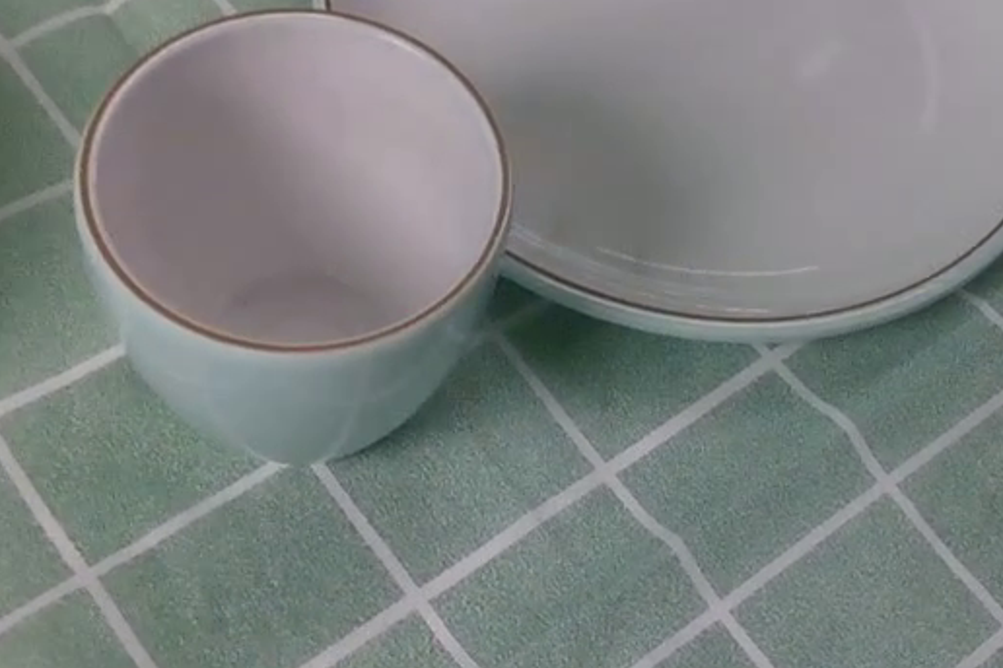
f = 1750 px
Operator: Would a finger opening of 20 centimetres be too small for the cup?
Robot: no
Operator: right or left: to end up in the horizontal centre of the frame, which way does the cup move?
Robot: right
